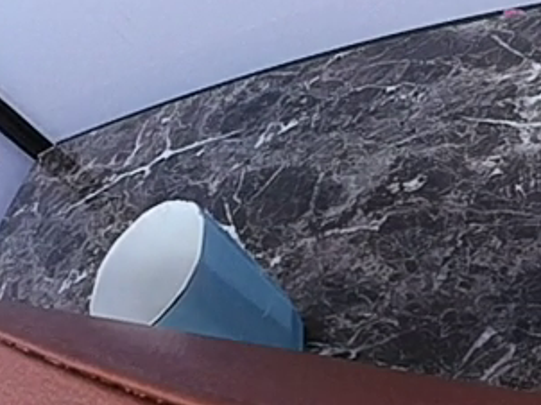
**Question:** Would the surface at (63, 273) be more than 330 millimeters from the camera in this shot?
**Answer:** yep

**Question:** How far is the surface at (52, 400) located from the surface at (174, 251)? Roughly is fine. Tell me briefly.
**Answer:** Straight line: 221 millimeters.

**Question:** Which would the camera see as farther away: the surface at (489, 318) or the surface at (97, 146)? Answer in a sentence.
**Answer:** The surface at (97, 146), it's more distant.

